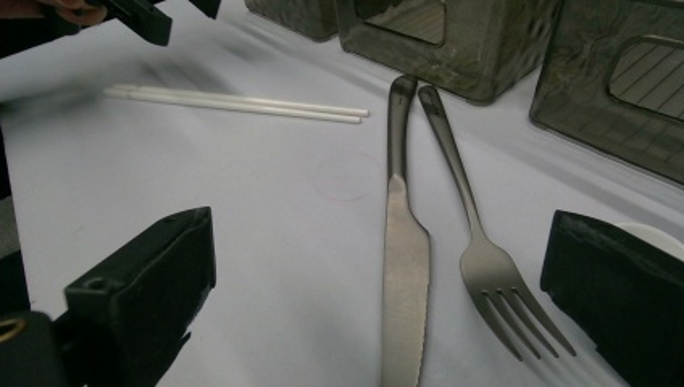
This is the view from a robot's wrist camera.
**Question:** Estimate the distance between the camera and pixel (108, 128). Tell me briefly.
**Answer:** Roughly 11.1 in from the viewpoint.

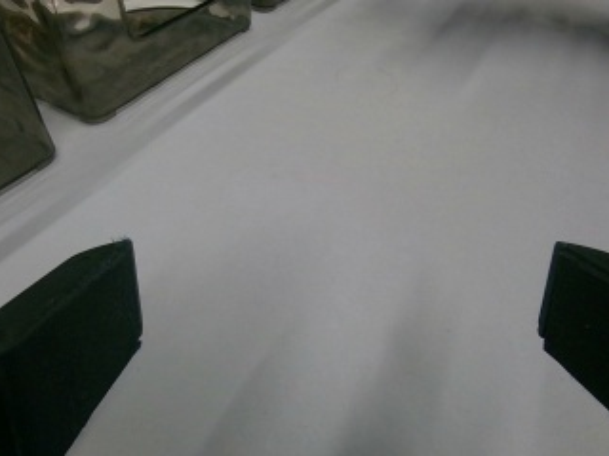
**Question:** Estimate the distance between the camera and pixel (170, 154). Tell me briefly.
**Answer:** Roughly 8.0 in from the viewpoint.

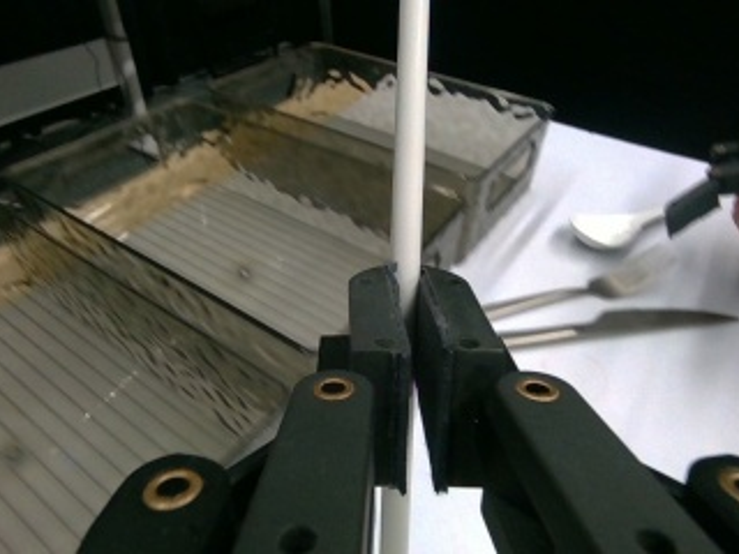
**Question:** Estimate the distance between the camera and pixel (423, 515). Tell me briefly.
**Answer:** Roughly 9.6 in from the viewpoint.

